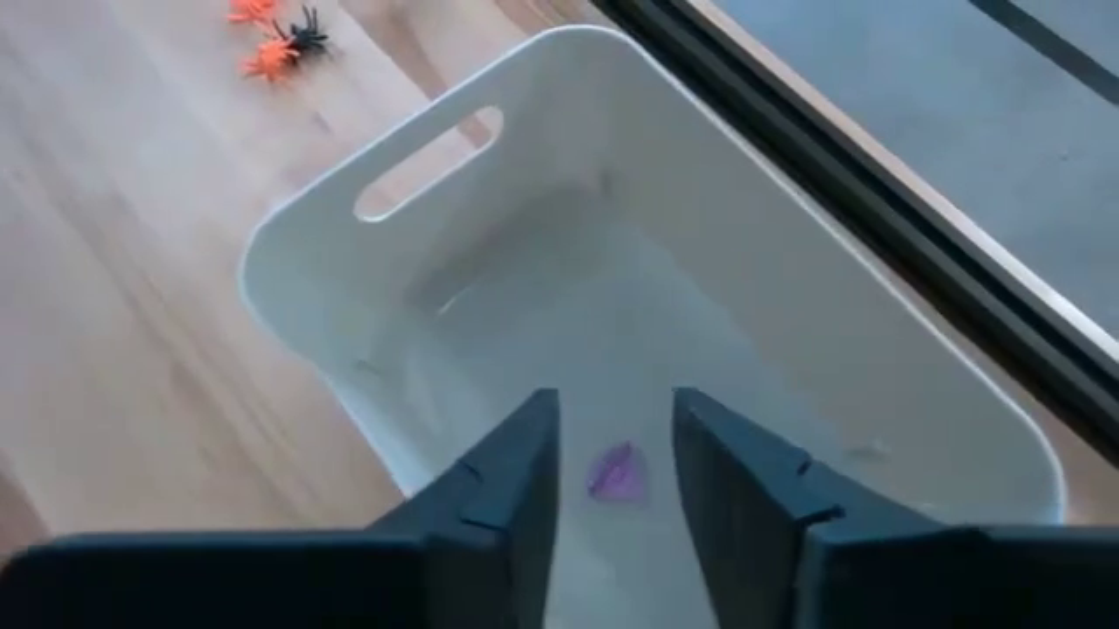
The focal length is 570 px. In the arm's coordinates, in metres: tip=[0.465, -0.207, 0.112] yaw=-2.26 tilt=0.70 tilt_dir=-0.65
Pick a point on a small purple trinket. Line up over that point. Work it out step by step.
Small purple trinket: pixel (616, 483)
Spot straight below the gripper: (607, 464)
Error right in the image ≈ 0.003 m
Error up in the image ≈ -0.007 m
Image right, in the arm's axes = (cos(yaw), sin(yaw)) = (cos(-2.26), sin(-2.26)) = (-0.636, -0.772)
Image up, in the arm's axes = (-sin(yaw), cos(yaw)) = (0.772, -0.636)
Move = error right × image right + error up × image up = 0.003 × (-0.636, -0.772) + (-0.007) × (0.772, -0.636) = (-0.007, 0.002) m
Goal = tip + move = (0.465, -0.207) + (-0.007, 0.002) = (0.458, -0.205) m
Distance to move = √((-0.007)² + 0.002²) = 0.007 m
Lined up before moving (within 0.02 m)? 0.007 < 0.02, so yes
